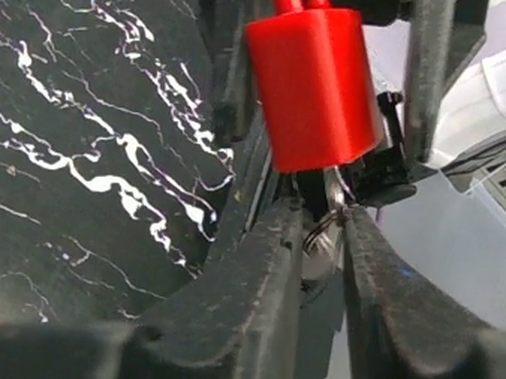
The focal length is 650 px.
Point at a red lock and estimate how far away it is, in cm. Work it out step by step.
Location: (312, 74)
Endpoints: (300, 10), (331, 166)
Size in the image = sqrt((331 - 300)^2 + (166 - 10)^2) = 159 px
True size ≈ 3.0 cm
Distance from the camera = focal length * true size / size in the image = 650 * 3.0 / 159 = 12.3 cm
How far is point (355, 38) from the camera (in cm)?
13.2
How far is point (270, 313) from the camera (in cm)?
8.5
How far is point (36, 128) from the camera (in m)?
0.448
